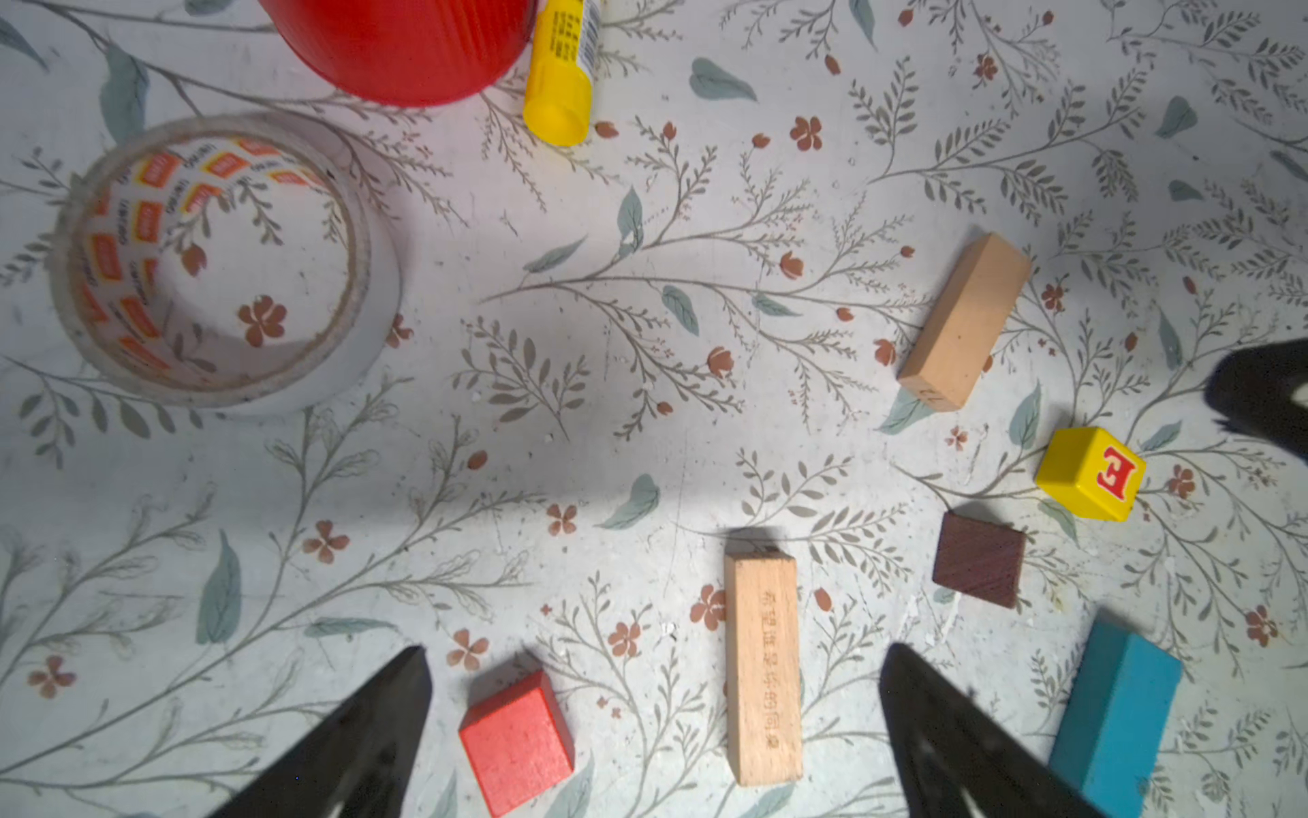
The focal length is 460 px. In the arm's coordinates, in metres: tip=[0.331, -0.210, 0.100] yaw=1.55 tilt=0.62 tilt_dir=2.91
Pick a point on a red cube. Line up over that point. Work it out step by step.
Red cube: pixel (516, 733)
Going straight down, the gripper lands at: (615, 582)
Gap right in the picture ≈ -0.034 m
Gap up in the picture ≈ -0.043 m
Picture right, in the arm's axes = (cos(yaw), sin(yaw)) = (cos(1.55), sin(1.55)) = (0.021, 1.000)
Picture up, in the arm's axes = (-sin(yaw), cos(yaw)) = (-1.000, 0.021)
Move = gap right * picture right + gap up * picture up = -0.034 * (0.021, 1.000) + (-0.043) * (-1.000, 0.021) = (0.042, -0.035) m
Target = tip + move = (0.331, -0.210) + (0.042, -0.035) = (0.373, -0.245) m
Distance to move = sqrt(0.042^2 + (-0.035)^2) = 0.055 m
Lined up to begin with (within 0.02 m)? 0.055 >= 0.02, so no
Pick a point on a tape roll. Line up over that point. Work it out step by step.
Tape roll: pixel (368, 312)
Going straight down, the gripper lands at: (615, 582)
Gap right in the picture ≈ -0.087 m
Gap up in the picture ≈ 0.090 m
Picture right, in the arm's axes = (cos(yaw), sin(yaw)) = (cos(1.55), sin(1.55)) = (0.021, 1.000)
Picture up, in the arm's axes = (-sin(yaw), cos(yaw)) = (-1.000, 0.021)
Move = gap right * picture right + gap up * picture up = -0.087 * (0.021, 1.000) + 0.090 * (-1.000, 0.021) = (-0.092, -0.085) m
Target = tip + move = (0.331, -0.210) + (-0.092, -0.085) = (0.239, -0.295) m
Distance to move = sqrt((-0.092)^2 + (-0.085)^2) = 0.125 m
Lined up to begin with (within 0.02 m)? 0.125 >= 0.02, so no
